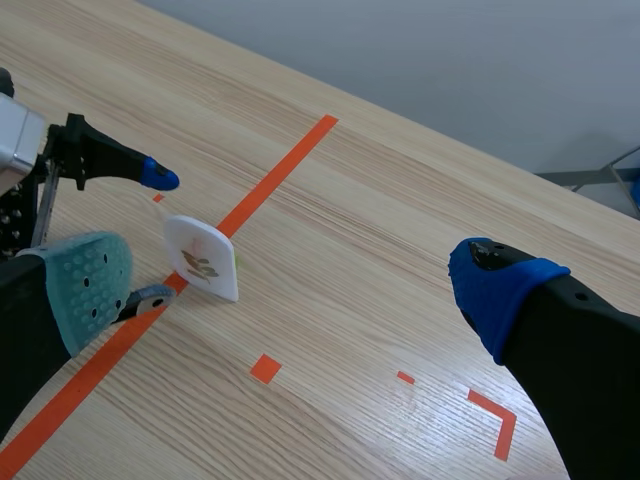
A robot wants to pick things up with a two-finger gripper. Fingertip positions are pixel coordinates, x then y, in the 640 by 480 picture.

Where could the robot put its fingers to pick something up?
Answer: [[149, 235], [248, 256]]

